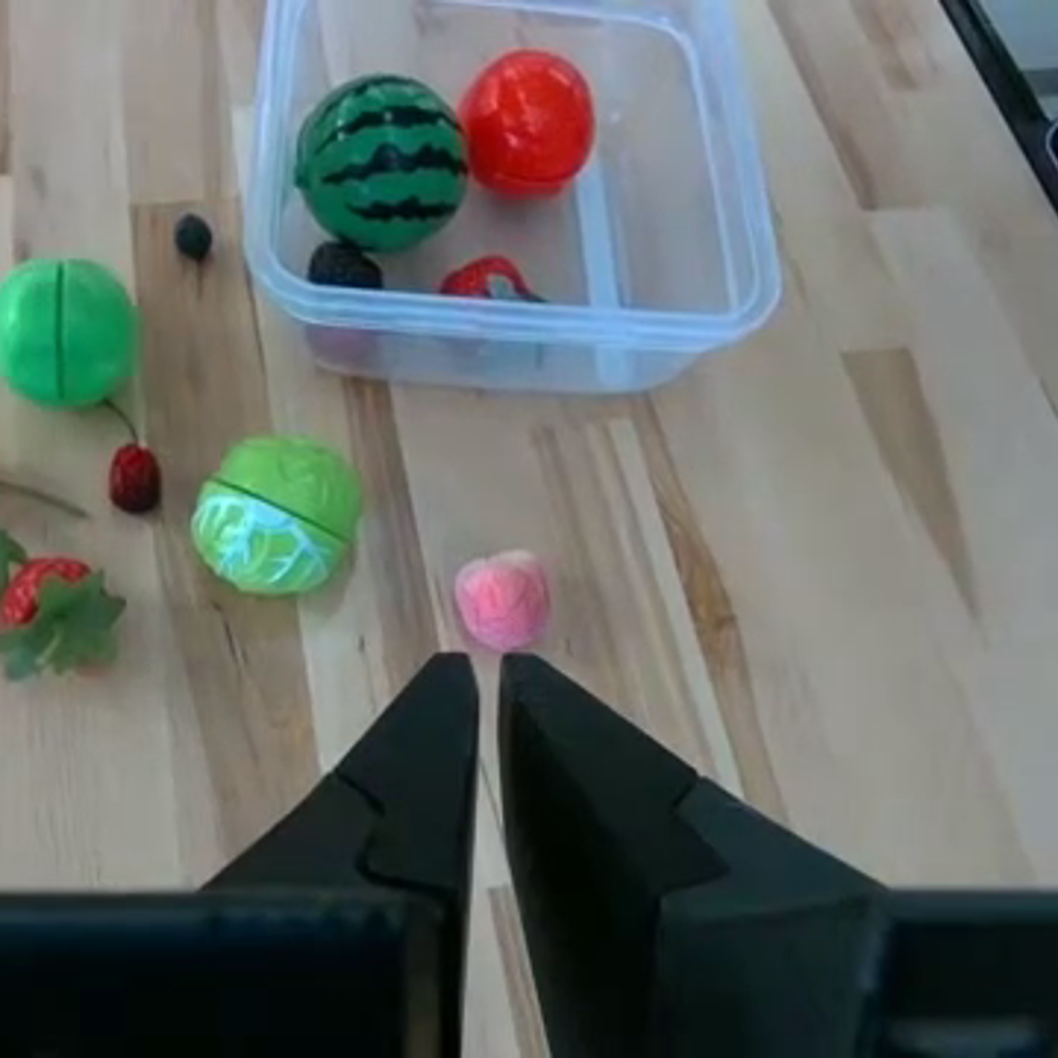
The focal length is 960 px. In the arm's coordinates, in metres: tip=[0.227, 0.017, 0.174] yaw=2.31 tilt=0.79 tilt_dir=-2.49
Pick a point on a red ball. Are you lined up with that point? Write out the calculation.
Red ball: pixel (530, 119)
Where the gripper would land, going straight down: (392, 878)
Gap right in the image ≈ 0.044 m
Gap up in the image ≈ 0.259 m
Image right, in the arm's axes = (cos(yaw), sin(yaw)) = (cos(2.31), sin(2.31)) = (-0.674, 0.739)
Image up, in the arm's axes = (-sin(yaw), cos(yaw)) = (-0.739, -0.674)
Move = gap right × image right + gap up × image up = 0.044 × (-0.674, 0.739) + 0.259 × (-0.739, -0.674) = (-0.221, -0.142) m
Goal = tip + move = (0.227, 0.017) + (-0.221, -0.142) = (0.006, -0.125) m
Length of the move = √((-0.221)² + (-0.142)²) = 0.263 m
Lined up (within 0.02 m)? 0.263 ≥ 0.02, so no
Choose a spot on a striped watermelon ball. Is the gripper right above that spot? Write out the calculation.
Striped watermelon ball: pixel (377, 157)
Where the gripper would land, going straight down: (392, 878)
Gap right in the image ≈ -0.012 m
Gap up in the image ≈ 0.232 m
Image right, in the arm's axes = (cos(yaw), sin(yaw)) = (cos(2.31), sin(2.31)) = (-0.674, 0.739)
Image up, in the arm's axes = (-sin(yaw), cos(yaw)) = (-0.739, -0.674)
Move = gap right × image right + gap up × image up = -0.012 × (-0.674, 0.739) + 0.232 × (-0.739, -0.674) = (-0.163, -0.165) m
Goal = tip + move = (0.227, 0.017) + (-0.163, -0.165) = (0.064, -0.148) m
Length of the move = √((-0.163)² + (-0.165)²) = 0.232 m
Lined up (within 0.02 m)? 0.232 ≥ 0.02, so no
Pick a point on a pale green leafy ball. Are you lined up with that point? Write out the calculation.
Pale green leafy ball: pixel (274, 515)
Where the gripper would land, going straight down: (392, 878)
Gap right in the image ≈ -0.039 m
Gap up in the image ≈ 0.098 m
Image right, in the arm's axes = (cos(yaw), sin(yaw)) = (cos(2.31), sin(2.31)) = (-0.674, 0.739)
Image up, in the arm's axes = (-sin(yaw), cos(yaw)) = (-0.739, -0.674)
Move = gap right × image right + gap up × image up = -0.039 × (-0.674, 0.739) + 0.098 × (-0.739, -0.674) = (-0.046, -0.095) m
Goal = tip + move = (0.227, 0.017) + (-0.046, -0.095) = (0.181, -0.078) m
Length of the move = √((-0.046)² + (-0.095)²) = 0.106 m
Lined up (within 0.02 m)? 0.106 ≥ 0.02, so no
